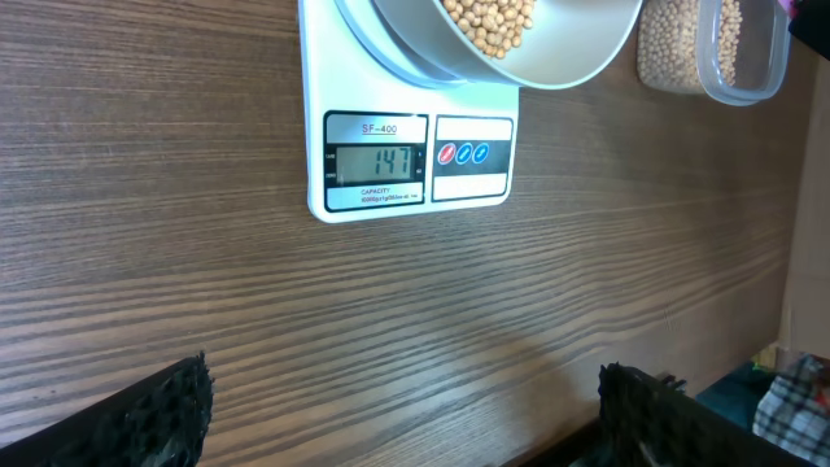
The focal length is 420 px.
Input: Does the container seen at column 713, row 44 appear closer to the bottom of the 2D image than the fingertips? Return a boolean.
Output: False
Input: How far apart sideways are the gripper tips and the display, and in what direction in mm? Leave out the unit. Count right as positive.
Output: -27
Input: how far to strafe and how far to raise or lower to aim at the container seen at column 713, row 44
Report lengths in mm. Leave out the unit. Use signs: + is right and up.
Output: [240, 62]
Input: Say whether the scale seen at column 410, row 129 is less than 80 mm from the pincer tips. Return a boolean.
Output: False
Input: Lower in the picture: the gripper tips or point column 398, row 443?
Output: Point column 398, row 443
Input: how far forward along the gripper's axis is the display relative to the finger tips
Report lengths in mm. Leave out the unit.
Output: 164
